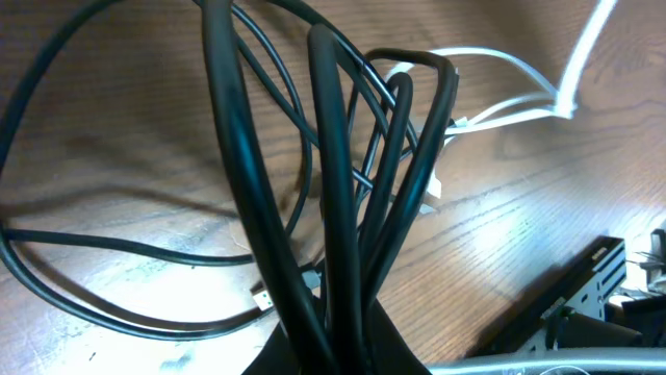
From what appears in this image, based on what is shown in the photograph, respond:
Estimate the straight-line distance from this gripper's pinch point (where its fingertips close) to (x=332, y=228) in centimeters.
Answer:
4.1

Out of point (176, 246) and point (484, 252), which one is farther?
point (484, 252)

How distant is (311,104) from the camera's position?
0.215 meters

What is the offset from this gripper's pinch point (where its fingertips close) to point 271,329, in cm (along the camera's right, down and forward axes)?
(-3.9, 5.3, 11.1)

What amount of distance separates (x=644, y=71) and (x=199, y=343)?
696 millimetres

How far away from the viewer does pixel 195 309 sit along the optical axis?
18.2cm

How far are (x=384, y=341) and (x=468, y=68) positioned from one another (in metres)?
0.286

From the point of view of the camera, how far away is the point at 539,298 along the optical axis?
36.9 cm

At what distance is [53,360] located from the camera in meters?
0.151

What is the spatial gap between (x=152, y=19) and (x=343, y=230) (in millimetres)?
164

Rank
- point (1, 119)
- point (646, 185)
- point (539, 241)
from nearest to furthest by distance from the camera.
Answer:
point (1, 119)
point (539, 241)
point (646, 185)

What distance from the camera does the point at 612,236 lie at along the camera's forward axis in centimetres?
46.5

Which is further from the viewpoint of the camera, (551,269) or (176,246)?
(551,269)

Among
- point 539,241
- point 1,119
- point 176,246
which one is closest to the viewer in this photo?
point 1,119

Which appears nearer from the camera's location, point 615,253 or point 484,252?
point 484,252

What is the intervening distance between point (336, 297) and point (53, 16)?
17.4 cm

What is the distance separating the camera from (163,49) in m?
0.168

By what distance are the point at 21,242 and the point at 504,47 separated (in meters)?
0.378

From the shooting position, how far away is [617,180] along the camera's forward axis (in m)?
0.481

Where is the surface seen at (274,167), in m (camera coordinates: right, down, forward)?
(-0.037, -0.012, 0.202)

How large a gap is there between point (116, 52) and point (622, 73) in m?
0.607

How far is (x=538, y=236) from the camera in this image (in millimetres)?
369

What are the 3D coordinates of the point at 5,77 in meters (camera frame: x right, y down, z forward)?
(-0.136, -0.045, 0.138)

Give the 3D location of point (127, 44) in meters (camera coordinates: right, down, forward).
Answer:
(-0.099, -0.069, 0.160)

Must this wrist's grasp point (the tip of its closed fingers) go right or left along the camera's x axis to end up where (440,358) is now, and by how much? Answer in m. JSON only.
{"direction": "right", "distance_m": 0.092}

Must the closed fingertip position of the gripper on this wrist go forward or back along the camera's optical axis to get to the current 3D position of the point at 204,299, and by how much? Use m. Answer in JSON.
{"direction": "forward", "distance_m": 0.089}

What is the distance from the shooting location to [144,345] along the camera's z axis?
17.0cm
